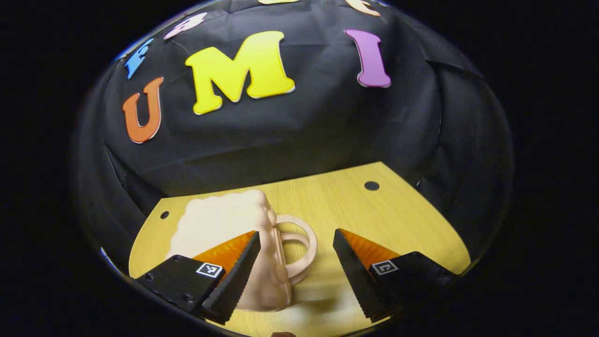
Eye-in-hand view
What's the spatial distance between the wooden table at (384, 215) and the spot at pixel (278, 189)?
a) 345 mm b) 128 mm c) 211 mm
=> a
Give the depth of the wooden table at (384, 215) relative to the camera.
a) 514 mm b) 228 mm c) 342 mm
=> c
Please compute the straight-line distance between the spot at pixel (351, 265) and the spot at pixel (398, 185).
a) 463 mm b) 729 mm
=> a
